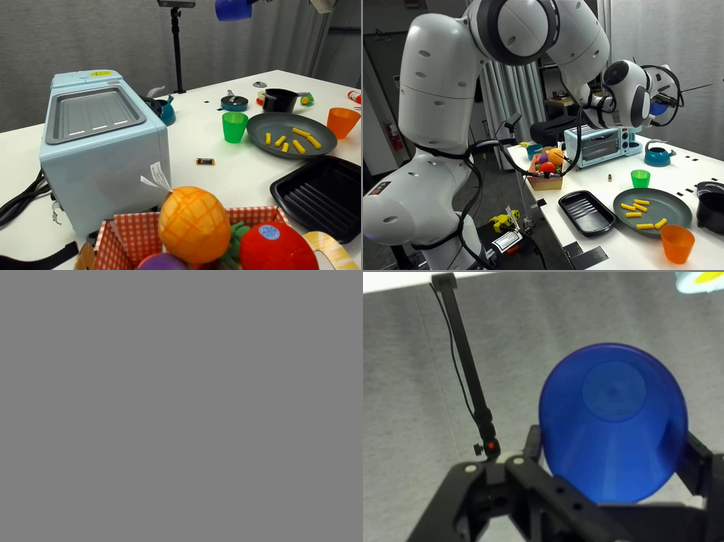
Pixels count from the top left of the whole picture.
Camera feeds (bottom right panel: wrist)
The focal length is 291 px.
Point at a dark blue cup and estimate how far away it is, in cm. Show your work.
Pixel: (612, 423)
Endpoints: (539, 423), (687, 423)
Apparent size = 687 - 539 = 148 px
True size ≈ 7.4 cm
Distance from the camera = focal length · true size / apparent size = 291 · 7.4 / 148 = 14.6 cm
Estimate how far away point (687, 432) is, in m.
0.142
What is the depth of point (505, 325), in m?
1.052
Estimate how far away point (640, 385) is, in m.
0.150
